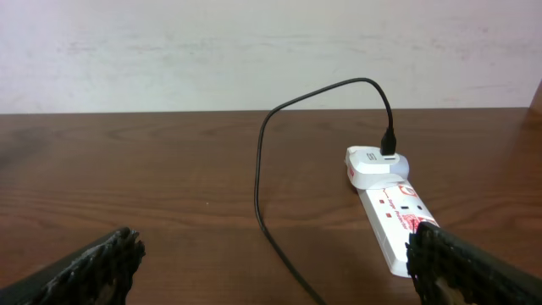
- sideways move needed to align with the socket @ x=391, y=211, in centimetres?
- 13.3 cm to the right
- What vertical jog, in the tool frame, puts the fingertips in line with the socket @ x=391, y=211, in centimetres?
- 11.3 cm down
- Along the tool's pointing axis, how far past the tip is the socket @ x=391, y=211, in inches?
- 6.8 in
